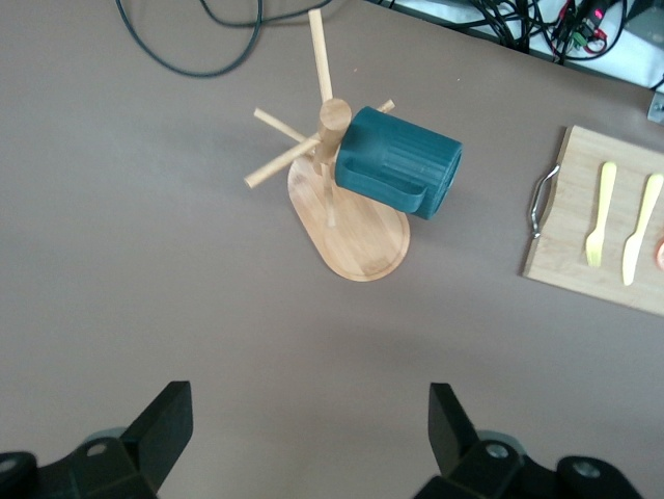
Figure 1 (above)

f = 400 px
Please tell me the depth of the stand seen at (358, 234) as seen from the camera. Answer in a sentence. From where the picture was taken, the stand seen at (358, 234) is about 596 millimeters away.
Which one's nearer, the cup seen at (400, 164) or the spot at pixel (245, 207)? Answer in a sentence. Between the cup seen at (400, 164) and the spot at pixel (245, 207), the one more in the foreground is the cup seen at (400, 164).
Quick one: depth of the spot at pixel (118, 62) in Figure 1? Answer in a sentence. The camera depth at the spot at pixel (118, 62) in Figure 1 is 563 millimeters.
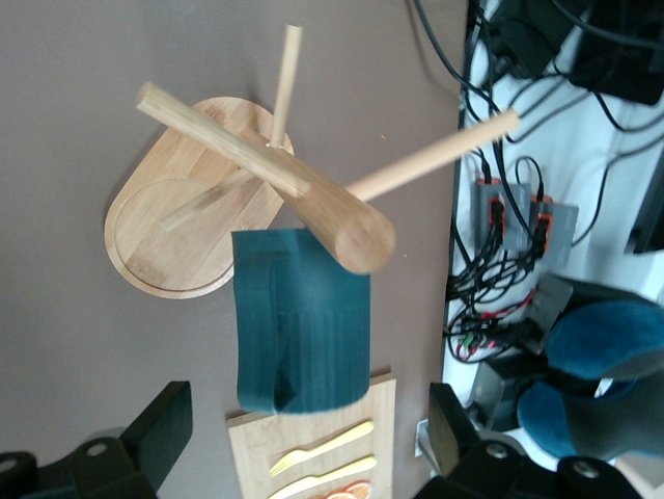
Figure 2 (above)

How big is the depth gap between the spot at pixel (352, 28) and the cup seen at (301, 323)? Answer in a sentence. The distance from the camera to the spot at pixel (352, 28) exceeds that to the cup seen at (301, 323) by 194 millimeters.
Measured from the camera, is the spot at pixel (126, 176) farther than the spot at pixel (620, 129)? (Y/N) N
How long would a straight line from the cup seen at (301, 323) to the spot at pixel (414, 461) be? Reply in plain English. Straight-line distance, the cup seen at (301, 323) to the spot at pixel (414, 461): 619 millimeters.
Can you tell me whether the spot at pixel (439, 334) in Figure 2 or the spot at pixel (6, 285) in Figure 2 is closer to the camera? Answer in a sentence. Looking at the spot at pixel (439, 334) in Figure 2 and the spot at pixel (6, 285) in Figure 2, what sits nearer the lens is the spot at pixel (6, 285) in Figure 2.
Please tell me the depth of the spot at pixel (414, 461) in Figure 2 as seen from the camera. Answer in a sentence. The z-distance from the camera to the spot at pixel (414, 461) in Figure 2 is 703 millimeters.
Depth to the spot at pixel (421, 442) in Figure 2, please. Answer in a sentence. The spot at pixel (421, 442) in Figure 2 is at a depth of 659 millimeters.
